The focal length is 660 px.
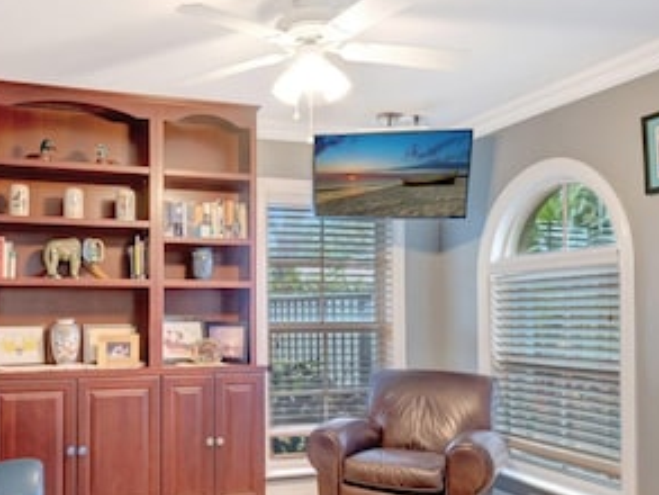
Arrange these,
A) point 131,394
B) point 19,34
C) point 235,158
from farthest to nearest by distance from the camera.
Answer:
point 235,158, point 131,394, point 19,34

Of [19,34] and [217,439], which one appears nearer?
[19,34]

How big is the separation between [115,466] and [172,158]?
1.97 meters

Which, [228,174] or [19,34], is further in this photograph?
[228,174]

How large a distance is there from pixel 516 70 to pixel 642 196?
2.98ft

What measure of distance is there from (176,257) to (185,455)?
4.14 ft

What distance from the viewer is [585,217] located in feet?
13.4

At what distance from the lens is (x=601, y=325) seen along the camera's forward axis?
3.90 m

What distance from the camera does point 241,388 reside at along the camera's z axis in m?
3.89

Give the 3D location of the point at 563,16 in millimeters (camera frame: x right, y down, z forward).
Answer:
(964, -973, 3126)

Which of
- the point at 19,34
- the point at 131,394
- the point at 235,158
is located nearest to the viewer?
the point at 19,34

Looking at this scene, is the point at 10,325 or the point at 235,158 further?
the point at 235,158

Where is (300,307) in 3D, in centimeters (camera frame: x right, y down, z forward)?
(-23, 43, 469)

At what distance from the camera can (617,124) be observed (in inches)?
149

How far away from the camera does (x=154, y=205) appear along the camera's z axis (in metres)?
3.84

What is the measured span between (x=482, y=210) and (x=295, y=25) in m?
2.38

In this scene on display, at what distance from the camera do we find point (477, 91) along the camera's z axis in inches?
163

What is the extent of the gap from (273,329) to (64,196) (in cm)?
167

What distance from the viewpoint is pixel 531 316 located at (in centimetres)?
434

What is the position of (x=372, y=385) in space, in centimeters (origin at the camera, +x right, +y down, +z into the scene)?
(25, 90, 428)

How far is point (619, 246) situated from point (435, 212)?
103 cm

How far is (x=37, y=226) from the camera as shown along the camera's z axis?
12.3 ft

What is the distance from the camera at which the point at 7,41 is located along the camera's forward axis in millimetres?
2951
